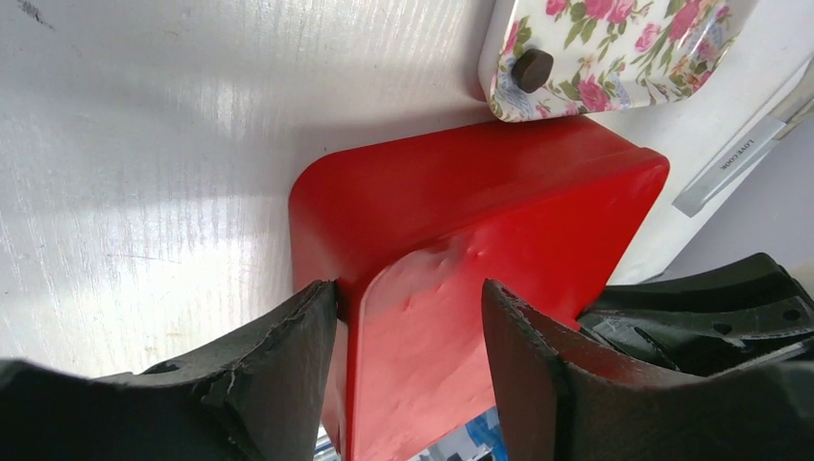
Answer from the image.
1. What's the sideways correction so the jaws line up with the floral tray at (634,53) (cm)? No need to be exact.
13 to the right
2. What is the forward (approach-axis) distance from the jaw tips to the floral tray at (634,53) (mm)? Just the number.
152
